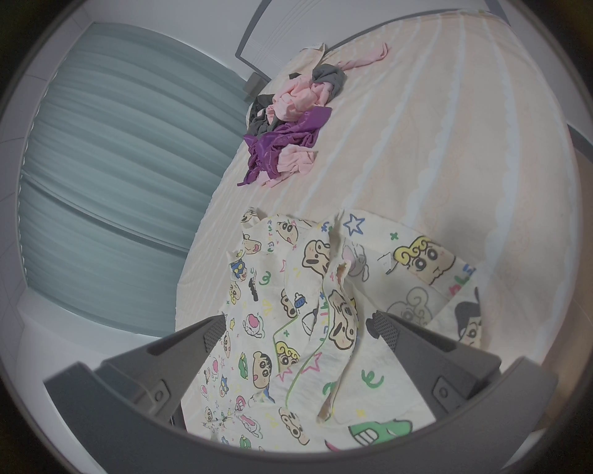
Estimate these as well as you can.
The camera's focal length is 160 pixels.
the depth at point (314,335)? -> 14.9 centimeters
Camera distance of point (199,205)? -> 134.6 centimeters
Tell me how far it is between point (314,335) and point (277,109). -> 46.5 centimeters
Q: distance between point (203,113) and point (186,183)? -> 63.4 centimeters
